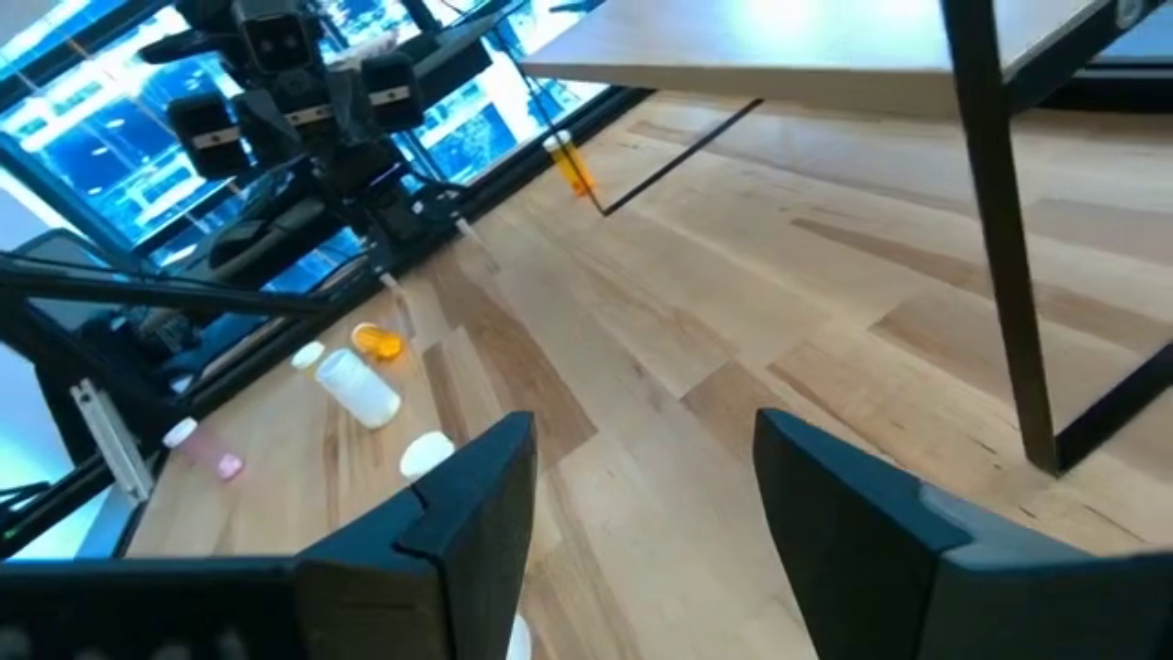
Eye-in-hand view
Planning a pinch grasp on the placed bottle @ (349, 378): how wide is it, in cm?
It measures about 3.3cm.

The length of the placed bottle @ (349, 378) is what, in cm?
It's 6.4cm long.

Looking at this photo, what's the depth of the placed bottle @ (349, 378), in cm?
Roughly 43.7cm.

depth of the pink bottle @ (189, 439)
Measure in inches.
About 26.0in.

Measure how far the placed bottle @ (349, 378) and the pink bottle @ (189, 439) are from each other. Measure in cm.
It's about 36.6cm.

